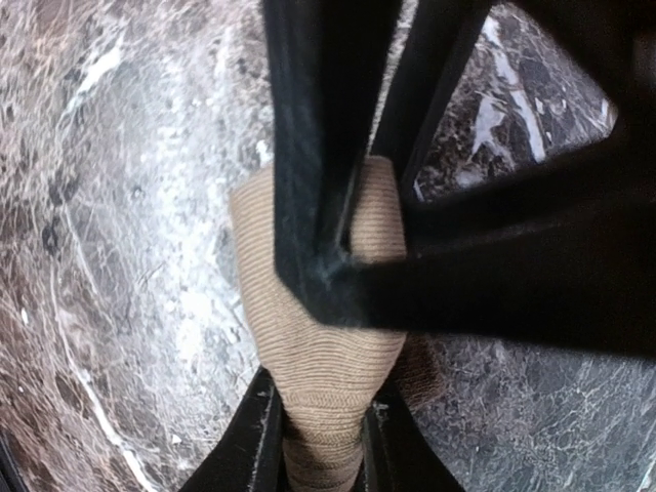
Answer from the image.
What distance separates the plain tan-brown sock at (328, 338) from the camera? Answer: 61 mm
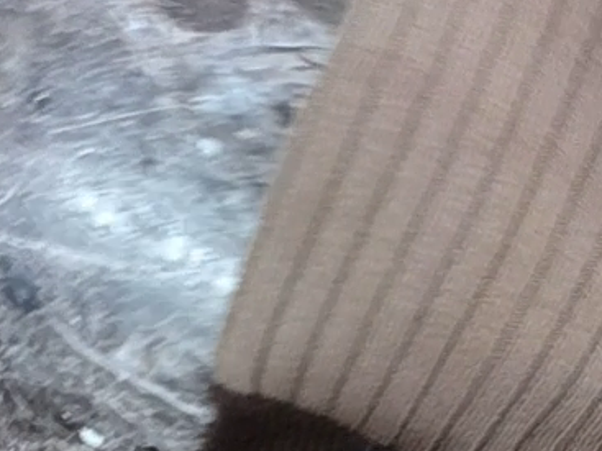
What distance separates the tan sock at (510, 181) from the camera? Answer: 83 mm
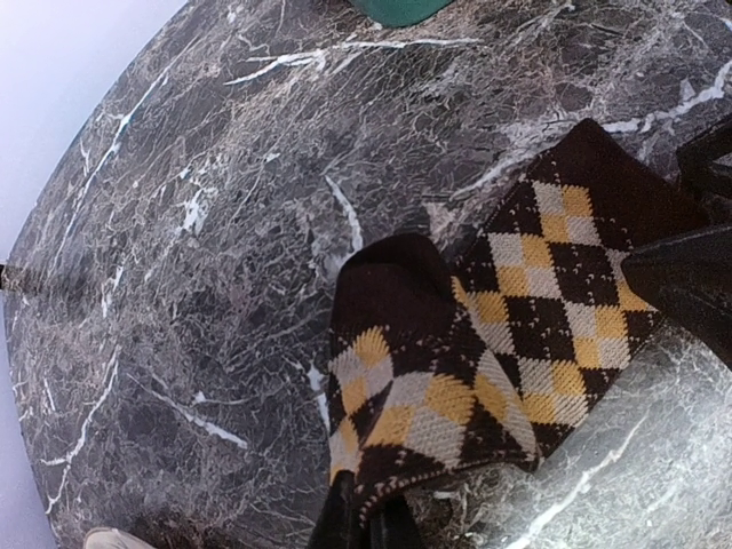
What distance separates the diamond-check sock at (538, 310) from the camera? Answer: 133 mm
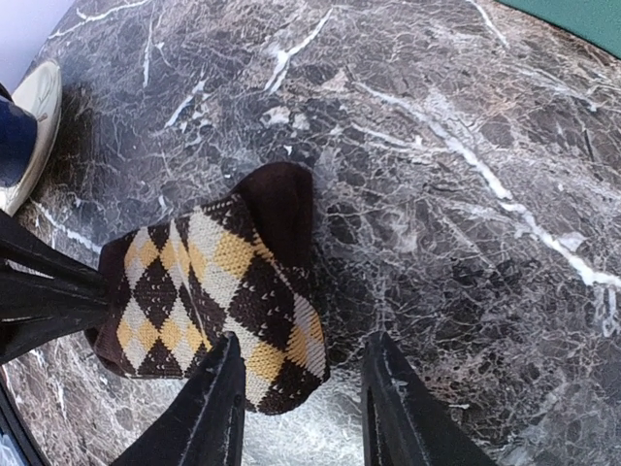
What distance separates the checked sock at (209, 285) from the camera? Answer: 107 mm
